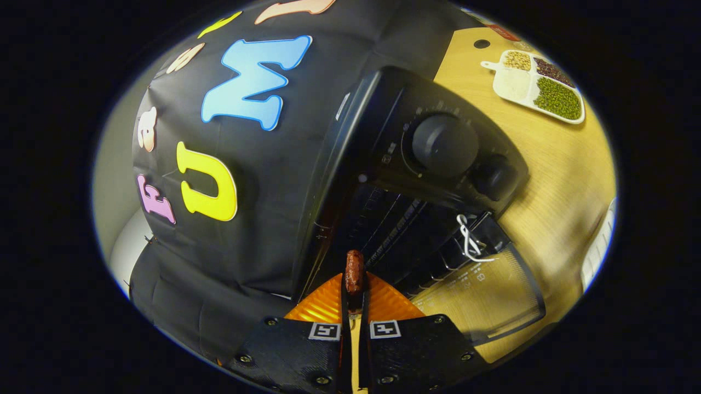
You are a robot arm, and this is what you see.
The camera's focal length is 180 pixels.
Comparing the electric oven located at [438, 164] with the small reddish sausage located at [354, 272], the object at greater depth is the small reddish sausage.
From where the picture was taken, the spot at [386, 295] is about 9.6 cm away.
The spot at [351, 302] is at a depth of 10.0 cm.
